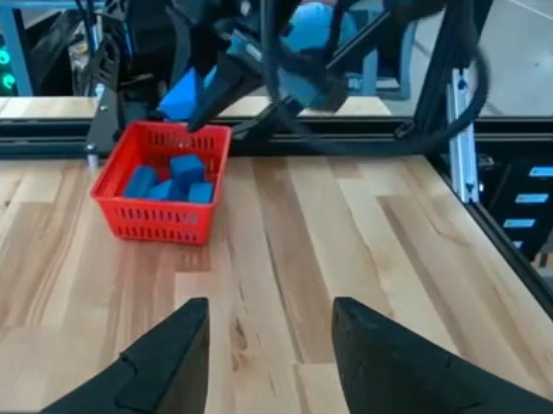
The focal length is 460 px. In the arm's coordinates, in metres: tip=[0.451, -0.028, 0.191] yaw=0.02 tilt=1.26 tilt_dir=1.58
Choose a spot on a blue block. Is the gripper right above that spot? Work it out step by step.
Blue block: at (142, 181)
Where the gripper would land: below the image
Gap right in the image ≈ -0.101 m
Gap up in the image ≈ 0.337 m
Image right, in the arm's axes = (cos(yaw), sin(yaw)) = (cos(0.02), sin(0.02)) = (1.000, 0.020)
Image up, in the arm's axes = (-sin(yaw), cos(yaw)) = (-0.020, 1.000)
Move = gap right × image right + gap up × image up = -0.101 × (1.000, 0.020) + 0.337 × (-0.020, 1.000) = (-0.108, 0.335) m
Target = tip + move = (0.451, -0.028) + (-0.108, 0.335) = (0.343, 0.307) m
Distance to move = √((-0.108)² + 0.335²) = 0.352 m
Lined up (within 0.02 m)? 0.352 ≥ 0.02, so no
